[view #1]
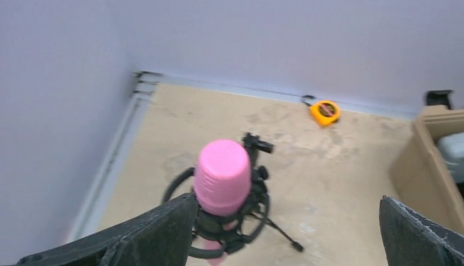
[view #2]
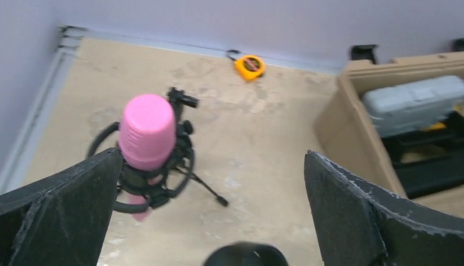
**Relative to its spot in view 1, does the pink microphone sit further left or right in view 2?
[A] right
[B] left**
B

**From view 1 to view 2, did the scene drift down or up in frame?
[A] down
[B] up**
B

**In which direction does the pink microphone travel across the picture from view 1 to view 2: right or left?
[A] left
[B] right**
A

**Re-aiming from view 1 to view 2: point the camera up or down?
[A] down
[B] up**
A

